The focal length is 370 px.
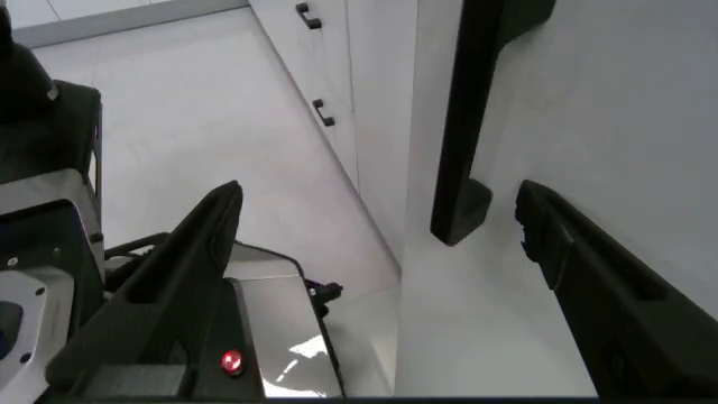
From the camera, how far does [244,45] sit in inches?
62.42

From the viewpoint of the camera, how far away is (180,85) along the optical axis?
148.0cm

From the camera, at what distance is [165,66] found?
1600 millimetres

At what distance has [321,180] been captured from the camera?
101.2 centimetres

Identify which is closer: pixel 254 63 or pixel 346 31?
pixel 346 31

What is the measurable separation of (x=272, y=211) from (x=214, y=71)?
33.17 inches

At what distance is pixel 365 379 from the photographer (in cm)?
67.4

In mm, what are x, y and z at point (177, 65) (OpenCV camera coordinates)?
(-774, -604, 1583)

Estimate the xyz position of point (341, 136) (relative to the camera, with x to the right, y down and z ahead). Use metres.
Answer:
(-0.034, -0.158, 0.853)

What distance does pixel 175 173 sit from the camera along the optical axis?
3.817 feet

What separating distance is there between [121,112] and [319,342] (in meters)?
1.432

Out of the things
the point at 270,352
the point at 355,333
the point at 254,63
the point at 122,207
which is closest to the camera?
the point at 270,352

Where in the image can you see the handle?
(469, 124)

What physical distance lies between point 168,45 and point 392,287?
1638 millimetres

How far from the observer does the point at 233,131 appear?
123.2 centimetres

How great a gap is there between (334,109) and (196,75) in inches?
37.53

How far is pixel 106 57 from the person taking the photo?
1.747 metres
